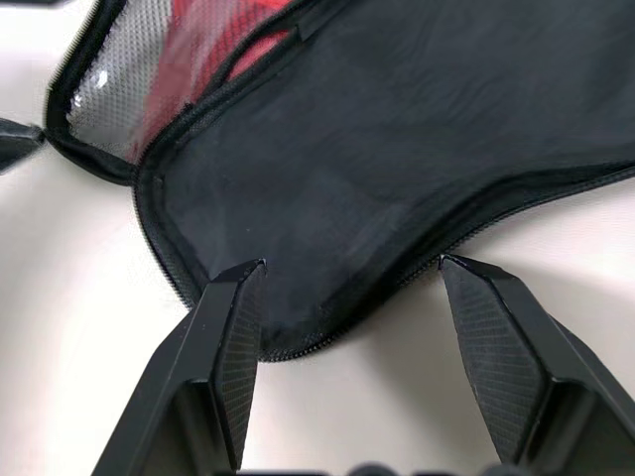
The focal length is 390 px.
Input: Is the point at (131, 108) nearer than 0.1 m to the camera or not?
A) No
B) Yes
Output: A
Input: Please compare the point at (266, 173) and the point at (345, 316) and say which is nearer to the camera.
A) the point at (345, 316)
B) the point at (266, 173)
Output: A
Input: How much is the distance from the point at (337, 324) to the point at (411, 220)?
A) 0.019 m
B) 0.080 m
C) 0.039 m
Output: C
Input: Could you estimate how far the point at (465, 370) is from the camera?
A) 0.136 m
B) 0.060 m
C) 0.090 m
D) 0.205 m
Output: C
